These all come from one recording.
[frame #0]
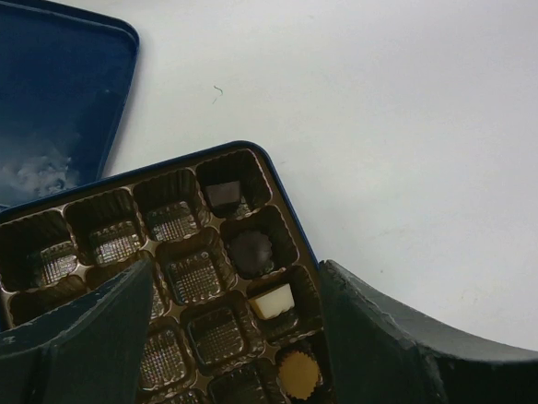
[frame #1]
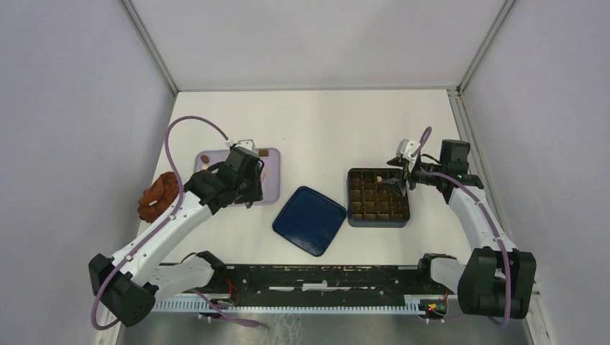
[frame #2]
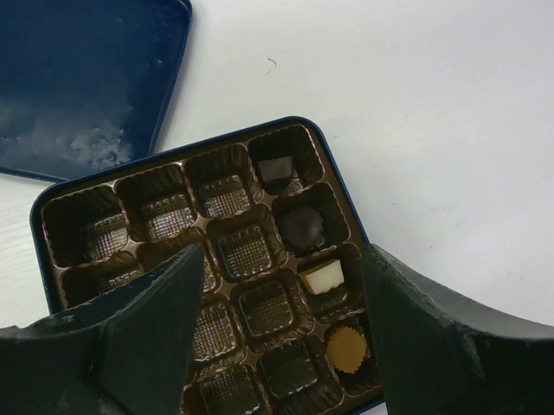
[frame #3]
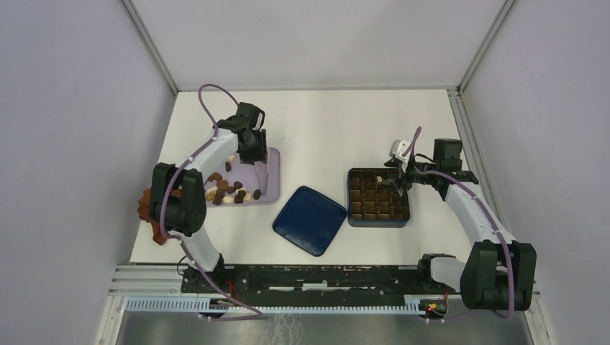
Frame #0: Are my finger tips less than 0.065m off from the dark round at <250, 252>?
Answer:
No
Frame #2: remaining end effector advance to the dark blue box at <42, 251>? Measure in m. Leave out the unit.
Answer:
0.031
